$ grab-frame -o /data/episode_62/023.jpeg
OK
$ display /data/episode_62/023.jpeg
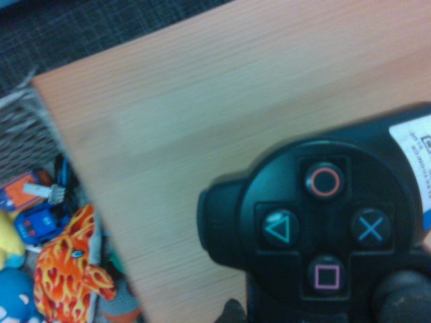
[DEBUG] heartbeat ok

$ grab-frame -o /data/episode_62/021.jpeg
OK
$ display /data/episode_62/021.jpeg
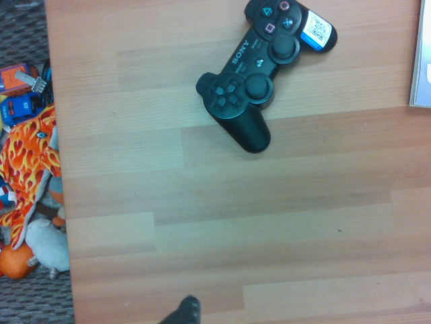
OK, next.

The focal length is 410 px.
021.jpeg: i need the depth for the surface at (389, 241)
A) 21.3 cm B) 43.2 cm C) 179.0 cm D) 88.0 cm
B) 43.2 cm
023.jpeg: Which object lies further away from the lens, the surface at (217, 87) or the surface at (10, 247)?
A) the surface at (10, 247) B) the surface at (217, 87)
A) the surface at (10, 247)
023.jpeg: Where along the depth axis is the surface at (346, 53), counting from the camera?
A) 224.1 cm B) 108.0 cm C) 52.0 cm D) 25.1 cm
D) 25.1 cm
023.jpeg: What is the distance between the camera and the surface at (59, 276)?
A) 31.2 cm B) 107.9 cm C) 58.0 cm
C) 58.0 cm
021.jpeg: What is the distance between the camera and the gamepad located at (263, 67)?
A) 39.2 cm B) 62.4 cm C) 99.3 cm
A) 39.2 cm
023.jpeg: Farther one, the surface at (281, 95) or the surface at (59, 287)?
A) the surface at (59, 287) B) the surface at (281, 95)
A) the surface at (59, 287)
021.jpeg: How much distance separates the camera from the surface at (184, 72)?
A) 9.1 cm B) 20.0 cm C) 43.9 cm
C) 43.9 cm
